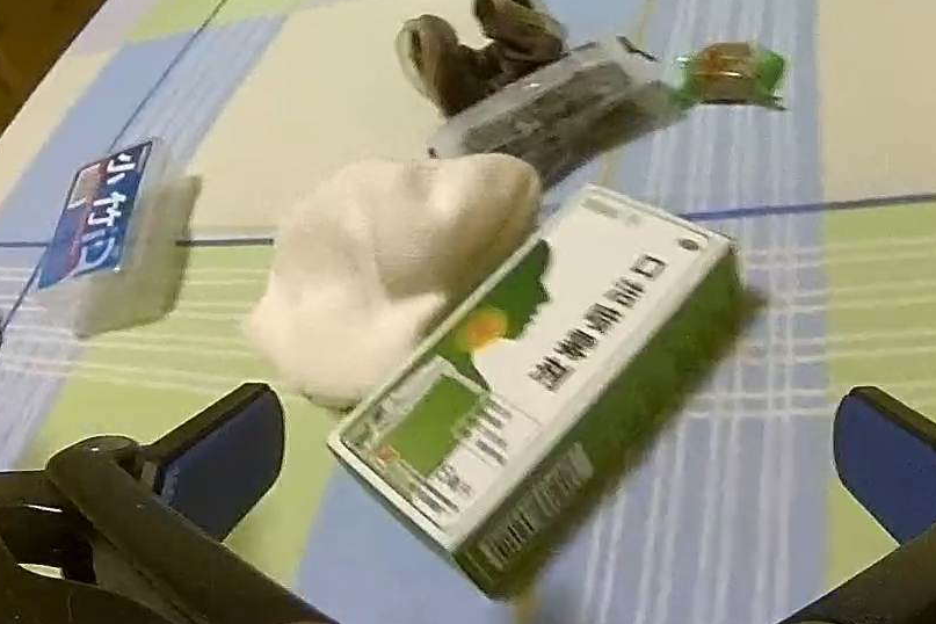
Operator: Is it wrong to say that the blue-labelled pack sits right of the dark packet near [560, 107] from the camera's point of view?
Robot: yes
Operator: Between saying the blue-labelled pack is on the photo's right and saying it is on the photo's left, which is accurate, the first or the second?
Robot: the second
